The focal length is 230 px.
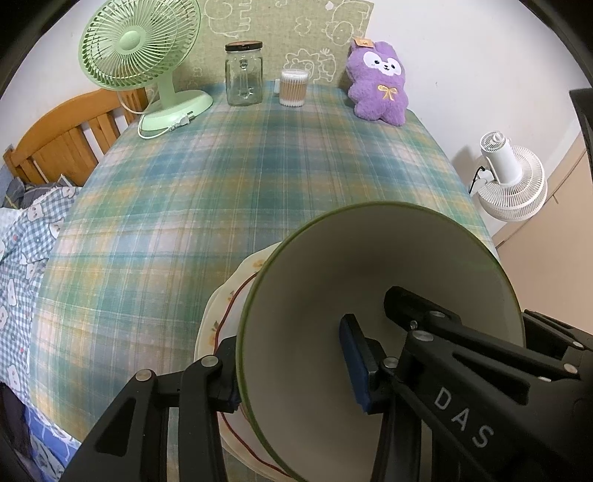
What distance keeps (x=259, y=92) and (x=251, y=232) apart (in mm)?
337

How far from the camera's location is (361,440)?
0.084 meters

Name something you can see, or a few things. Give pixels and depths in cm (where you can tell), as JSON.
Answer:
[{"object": "purple plush", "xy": [380, 83], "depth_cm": 33.7}, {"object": "cotton swab tub", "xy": [293, 87], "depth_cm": 35.3}, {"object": "green desk fan", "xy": [148, 67]}, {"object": "floral plate", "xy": [229, 297], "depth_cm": 15.8}, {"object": "green-rimmed cream bowl", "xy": [371, 297], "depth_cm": 12.3}, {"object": "white floor fan", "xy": [512, 178]}]

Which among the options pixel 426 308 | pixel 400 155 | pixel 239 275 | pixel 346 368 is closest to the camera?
pixel 426 308

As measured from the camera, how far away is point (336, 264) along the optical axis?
110 mm

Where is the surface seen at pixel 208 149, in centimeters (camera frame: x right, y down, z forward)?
(-14.0, -16.8, 30.2)

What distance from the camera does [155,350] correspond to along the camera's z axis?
168mm

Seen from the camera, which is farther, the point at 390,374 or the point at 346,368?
the point at 346,368

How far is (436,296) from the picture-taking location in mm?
113

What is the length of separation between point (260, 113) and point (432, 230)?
0.403 m

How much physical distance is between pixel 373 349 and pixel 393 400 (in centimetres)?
2.9

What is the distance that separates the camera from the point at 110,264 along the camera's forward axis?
0.200 metres

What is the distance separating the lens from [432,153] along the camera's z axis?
0.371m

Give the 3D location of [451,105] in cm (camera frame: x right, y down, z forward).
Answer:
(45.2, -45.6, 44.5)

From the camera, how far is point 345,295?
120mm

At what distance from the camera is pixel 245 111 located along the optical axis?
0.371m

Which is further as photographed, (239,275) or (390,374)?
(239,275)

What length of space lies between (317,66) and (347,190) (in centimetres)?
39.7
